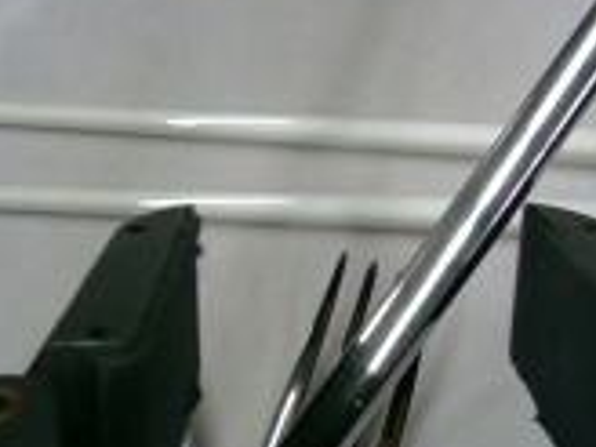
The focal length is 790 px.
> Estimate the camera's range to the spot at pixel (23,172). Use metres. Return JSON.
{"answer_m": 0.174}
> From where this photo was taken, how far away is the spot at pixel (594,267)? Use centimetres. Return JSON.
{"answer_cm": 8.3}
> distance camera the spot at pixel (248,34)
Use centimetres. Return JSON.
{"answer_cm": 18.0}
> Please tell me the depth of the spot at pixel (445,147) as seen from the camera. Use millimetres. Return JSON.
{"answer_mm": 164}
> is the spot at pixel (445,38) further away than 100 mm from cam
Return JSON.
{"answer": true}
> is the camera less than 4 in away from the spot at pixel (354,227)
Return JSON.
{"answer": false}
